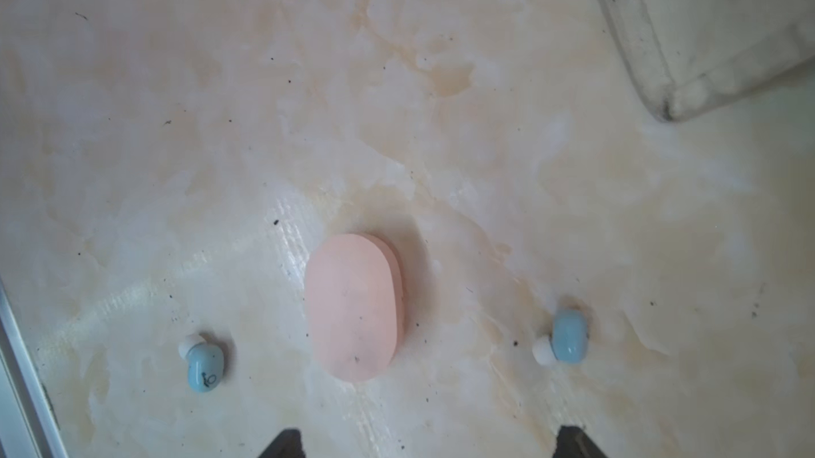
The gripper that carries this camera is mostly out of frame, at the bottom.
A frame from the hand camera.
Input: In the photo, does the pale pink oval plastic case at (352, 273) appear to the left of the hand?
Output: yes
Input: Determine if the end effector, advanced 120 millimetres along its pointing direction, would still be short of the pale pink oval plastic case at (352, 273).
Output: no
